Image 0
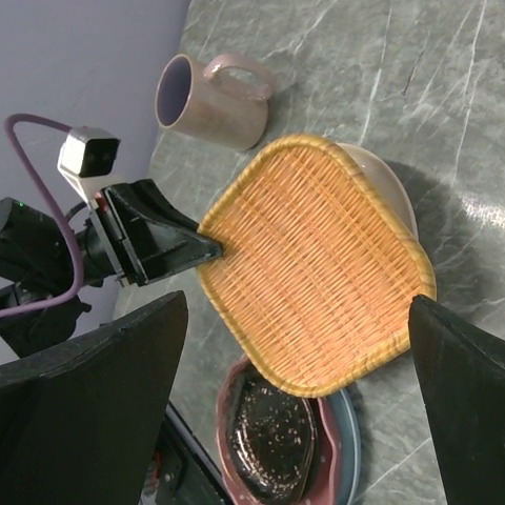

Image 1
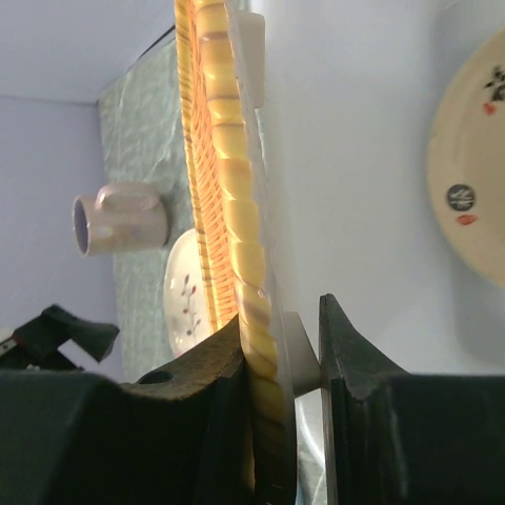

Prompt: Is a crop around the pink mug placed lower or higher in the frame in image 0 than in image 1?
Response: higher

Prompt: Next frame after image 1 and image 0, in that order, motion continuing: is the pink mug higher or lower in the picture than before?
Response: higher

